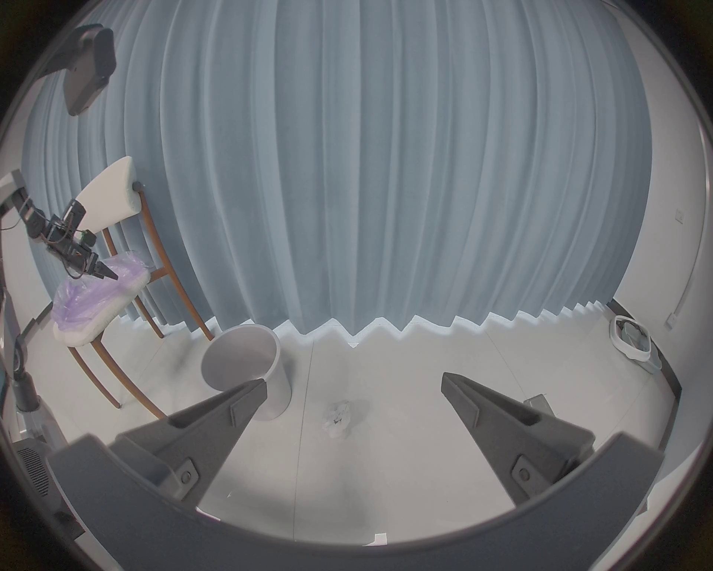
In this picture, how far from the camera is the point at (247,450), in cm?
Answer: 40.0
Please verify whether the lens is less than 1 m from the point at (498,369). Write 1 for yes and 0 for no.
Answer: 1
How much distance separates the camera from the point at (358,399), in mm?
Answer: 548
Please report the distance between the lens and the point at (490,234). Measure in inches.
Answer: 22.0
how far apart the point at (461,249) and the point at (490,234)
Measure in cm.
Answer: 11.7
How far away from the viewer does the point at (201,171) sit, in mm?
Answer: 465
